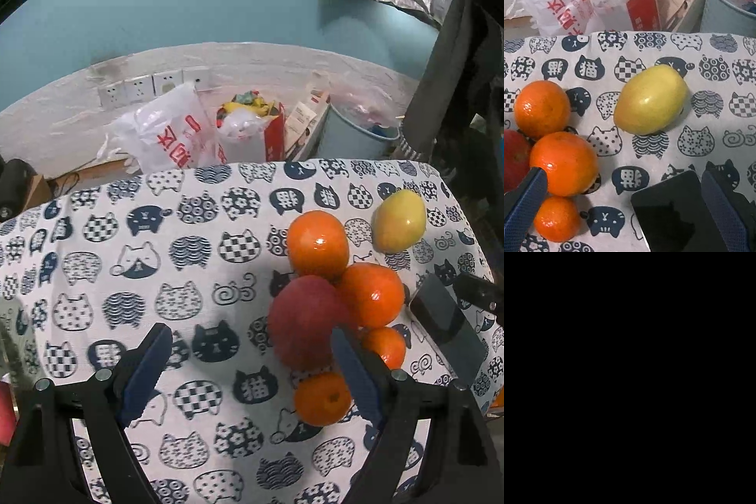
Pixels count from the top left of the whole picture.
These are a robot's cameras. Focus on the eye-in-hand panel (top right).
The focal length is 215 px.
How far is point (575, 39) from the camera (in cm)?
27.3
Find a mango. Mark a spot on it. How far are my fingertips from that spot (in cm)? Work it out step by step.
Where the fingertips would meet: pixel (625, 173), depth ≈ 12.9 cm
Mango: pixel (651, 99), depth ≈ 19.1 cm
Ahead = object depth - fingertip depth = 19.1 - 12.9 = 6.2 cm
Right of the fingertips ≈ 2.3 cm
Down from the fingertips ≈ -4.9 cm
Total distance = √(ahead² + right² + down²) = √(6.2² + 2.3² + (-4.9)²) = 8.2 cm
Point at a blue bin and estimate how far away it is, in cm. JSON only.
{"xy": [738, 11], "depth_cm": 45.4}
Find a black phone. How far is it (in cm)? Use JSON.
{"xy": [686, 240], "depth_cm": 17.7}
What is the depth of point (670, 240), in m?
0.180
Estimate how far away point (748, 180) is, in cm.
19.4
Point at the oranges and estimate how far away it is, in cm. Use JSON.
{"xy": [563, 164], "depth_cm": 17.6}
